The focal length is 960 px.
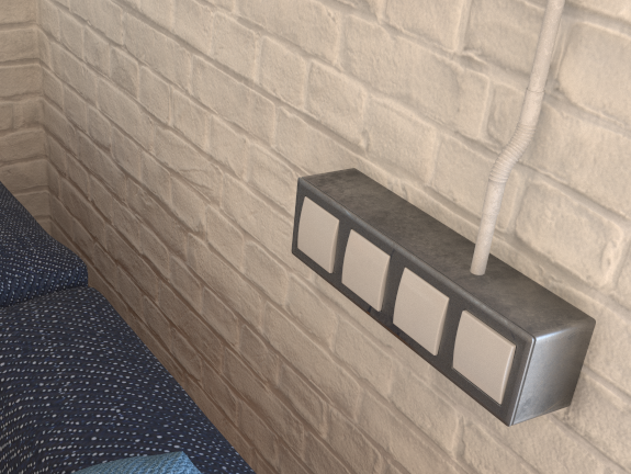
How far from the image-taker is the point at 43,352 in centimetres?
117

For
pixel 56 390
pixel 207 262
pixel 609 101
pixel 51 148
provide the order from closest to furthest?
pixel 609 101 < pixel 56 390 < pixel 207 262 < pixel 51 148

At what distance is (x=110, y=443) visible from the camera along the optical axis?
40.3 inches

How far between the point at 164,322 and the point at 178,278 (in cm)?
14

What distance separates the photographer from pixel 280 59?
1.31m

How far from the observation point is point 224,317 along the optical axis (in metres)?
1.59

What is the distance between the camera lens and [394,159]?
1.14m

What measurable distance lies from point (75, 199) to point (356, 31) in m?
1.13

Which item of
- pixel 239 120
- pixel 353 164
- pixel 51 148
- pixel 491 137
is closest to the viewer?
pixel 491 137

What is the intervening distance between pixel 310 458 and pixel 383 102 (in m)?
0.56

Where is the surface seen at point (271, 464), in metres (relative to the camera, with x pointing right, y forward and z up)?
(-0.07, 1.53, -0.37)

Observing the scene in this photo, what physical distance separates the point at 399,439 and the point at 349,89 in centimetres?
43

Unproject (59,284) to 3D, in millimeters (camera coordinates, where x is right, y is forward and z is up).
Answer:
(-367, 1364, -67)

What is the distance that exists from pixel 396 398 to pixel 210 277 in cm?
51

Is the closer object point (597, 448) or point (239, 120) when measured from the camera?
point (597, 448)

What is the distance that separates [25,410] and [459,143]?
575 mm

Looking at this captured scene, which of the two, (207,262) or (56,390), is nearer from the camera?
(56,390)

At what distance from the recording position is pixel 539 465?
39.4 inches

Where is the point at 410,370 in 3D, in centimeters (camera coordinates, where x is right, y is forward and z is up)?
(12, 117, -16)

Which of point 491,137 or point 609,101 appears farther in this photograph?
point 491,137

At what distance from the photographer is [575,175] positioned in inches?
36.0

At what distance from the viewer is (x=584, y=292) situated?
3.02 ft

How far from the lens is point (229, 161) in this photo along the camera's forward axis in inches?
58.2
